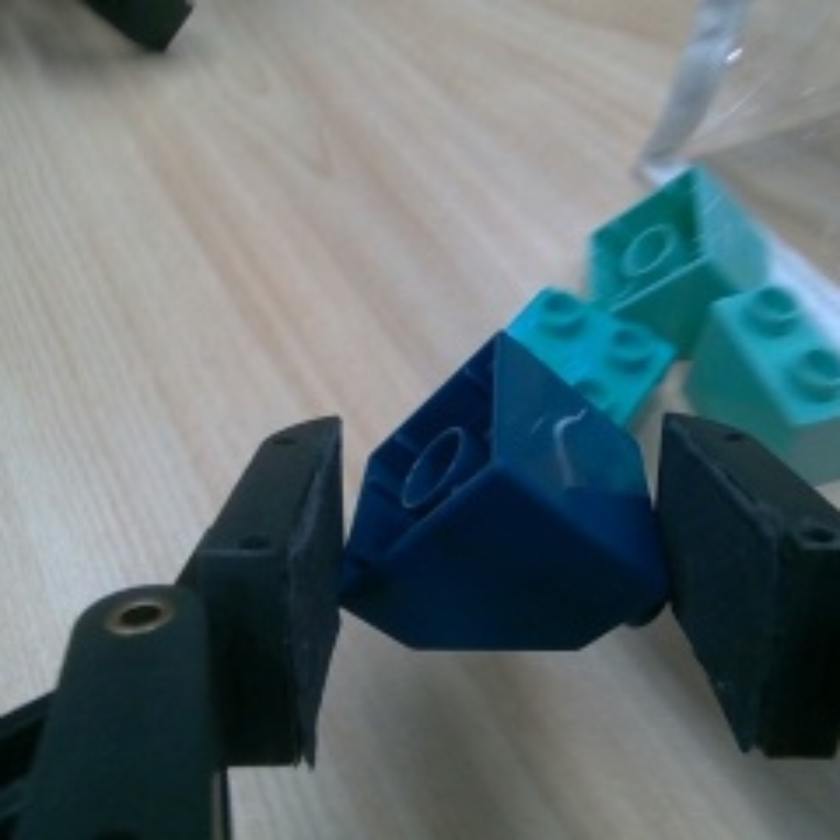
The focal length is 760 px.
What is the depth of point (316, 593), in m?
0.081
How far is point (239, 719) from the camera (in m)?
0.073
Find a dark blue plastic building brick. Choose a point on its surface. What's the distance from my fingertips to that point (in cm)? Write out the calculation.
Where the fingertips would meet: at (500, 465), depth ≈ 11.2 cm
Dark blue plastic building brick: at (495, 509), depth ≈ 8.5 cm
Ahead = object depth - fingertip depth = 8.5 - 11.2 = -2.7 cm
Right of the fingertips ≈ -0.3 cm
Down from the fingertips ≈ 0.3 cm
Distance = sqrt(ahead^2 + right^2 + down^2) = sqrt((-2.7)^2 + (-0.3)^2 + 0.3^2) = 2.7 cm
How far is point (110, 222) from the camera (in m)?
0.208
